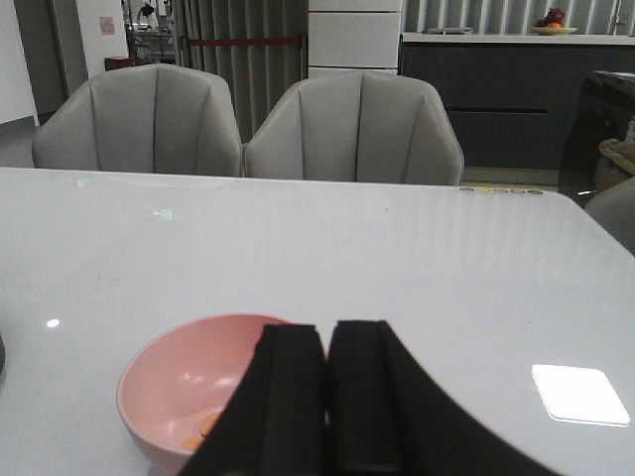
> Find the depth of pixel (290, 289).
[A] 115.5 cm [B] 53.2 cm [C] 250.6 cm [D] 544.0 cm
B
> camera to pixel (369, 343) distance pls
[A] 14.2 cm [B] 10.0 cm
B
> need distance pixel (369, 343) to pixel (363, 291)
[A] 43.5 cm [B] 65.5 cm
A
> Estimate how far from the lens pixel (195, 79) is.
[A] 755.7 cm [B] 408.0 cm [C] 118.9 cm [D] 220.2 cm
C
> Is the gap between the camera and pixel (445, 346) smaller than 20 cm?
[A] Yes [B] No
B
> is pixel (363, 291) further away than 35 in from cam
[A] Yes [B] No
B
